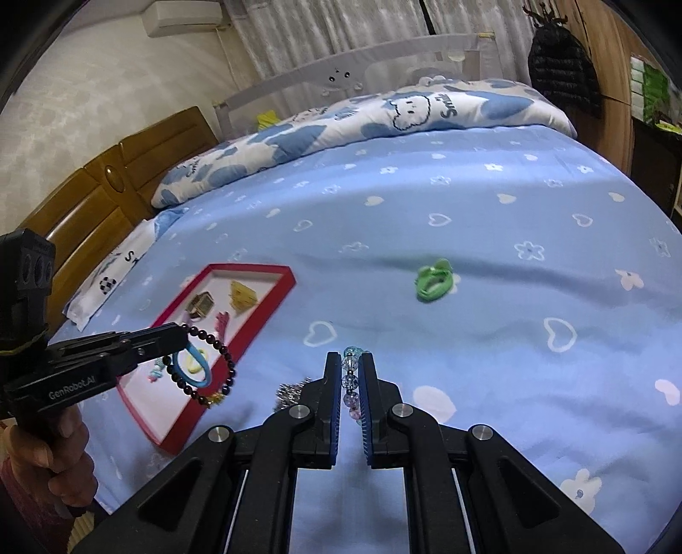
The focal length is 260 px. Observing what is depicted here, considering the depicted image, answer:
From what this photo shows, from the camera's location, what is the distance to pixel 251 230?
551 millimetres

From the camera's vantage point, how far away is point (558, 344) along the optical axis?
174 mm

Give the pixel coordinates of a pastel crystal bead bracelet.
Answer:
(351, 379)

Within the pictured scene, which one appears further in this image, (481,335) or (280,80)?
(280,80)

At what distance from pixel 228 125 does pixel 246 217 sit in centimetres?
149.6

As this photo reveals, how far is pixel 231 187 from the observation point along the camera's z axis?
95.9 cm

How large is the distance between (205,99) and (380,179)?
1.957m

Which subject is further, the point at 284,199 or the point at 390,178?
the point at 284,199

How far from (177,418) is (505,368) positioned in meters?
0.312

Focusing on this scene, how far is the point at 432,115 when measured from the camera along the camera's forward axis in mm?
746

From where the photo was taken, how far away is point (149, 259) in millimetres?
731

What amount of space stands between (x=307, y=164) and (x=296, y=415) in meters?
0.888

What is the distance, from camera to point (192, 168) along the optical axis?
1.131 m

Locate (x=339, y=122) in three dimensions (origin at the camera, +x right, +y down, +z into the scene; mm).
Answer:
(-26, -646, 854)

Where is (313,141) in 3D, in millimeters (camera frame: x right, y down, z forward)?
(-128, -578, 886)

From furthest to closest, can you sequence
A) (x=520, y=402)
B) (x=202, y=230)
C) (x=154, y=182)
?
(x=154, y=182) → (x=202, y=230) → (x=520, y=402)

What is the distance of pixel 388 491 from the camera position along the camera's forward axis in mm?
142

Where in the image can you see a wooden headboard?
[94, 188]

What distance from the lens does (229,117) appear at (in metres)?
1.465
